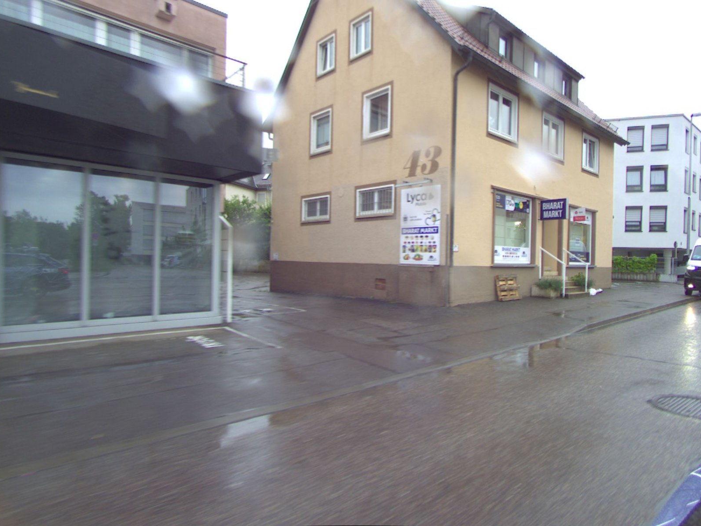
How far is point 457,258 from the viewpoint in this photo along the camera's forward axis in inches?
486

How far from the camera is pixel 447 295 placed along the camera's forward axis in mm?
12022

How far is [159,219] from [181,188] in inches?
28.5

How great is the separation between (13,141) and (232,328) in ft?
15.2

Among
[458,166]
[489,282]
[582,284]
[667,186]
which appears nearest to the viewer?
[458,166]

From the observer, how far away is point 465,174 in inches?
493

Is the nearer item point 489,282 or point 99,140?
point 99,140

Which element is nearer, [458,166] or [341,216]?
[458,166]

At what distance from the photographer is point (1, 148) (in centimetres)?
671

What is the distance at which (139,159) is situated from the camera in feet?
26.3

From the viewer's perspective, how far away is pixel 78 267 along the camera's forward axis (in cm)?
754

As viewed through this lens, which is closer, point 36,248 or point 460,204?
point 36,248

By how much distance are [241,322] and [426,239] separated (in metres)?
5.91

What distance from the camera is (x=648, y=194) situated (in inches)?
1208

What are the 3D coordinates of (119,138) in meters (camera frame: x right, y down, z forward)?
(-3.49, -1.81, 6.61)

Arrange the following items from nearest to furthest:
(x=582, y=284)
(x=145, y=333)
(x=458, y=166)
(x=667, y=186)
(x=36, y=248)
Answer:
(x=36, y=248) < (x=145, y=333) < (x=458, y=166) < (x=582, y=284) < (x=667, y=186)

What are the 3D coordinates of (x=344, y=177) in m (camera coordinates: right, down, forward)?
(-0.21, -2.92, 15.45)

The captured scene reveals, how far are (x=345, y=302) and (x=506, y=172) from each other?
260 inches

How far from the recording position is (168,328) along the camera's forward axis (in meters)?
8.36

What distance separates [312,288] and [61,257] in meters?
10.2

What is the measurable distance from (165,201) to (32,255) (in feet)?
7.54

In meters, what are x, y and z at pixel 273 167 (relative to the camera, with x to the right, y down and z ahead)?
(-3.38, -4.03, 19.12)

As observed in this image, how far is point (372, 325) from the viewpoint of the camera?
9353 millimetres
